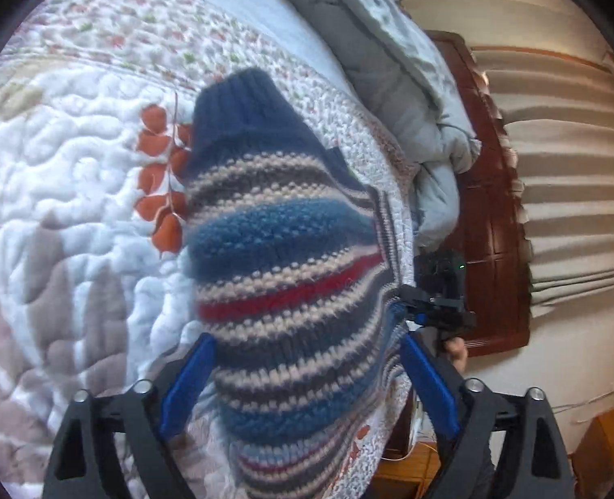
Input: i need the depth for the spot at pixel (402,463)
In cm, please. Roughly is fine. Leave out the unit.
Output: 80
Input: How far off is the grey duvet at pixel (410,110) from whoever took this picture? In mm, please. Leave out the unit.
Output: 492
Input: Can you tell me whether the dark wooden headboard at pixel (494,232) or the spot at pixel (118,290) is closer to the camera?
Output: spot at pixel (118,290)
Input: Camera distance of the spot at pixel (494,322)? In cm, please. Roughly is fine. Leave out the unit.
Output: 88
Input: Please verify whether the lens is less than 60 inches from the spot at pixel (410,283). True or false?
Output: True.
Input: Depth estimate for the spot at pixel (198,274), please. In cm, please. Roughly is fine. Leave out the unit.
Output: 11
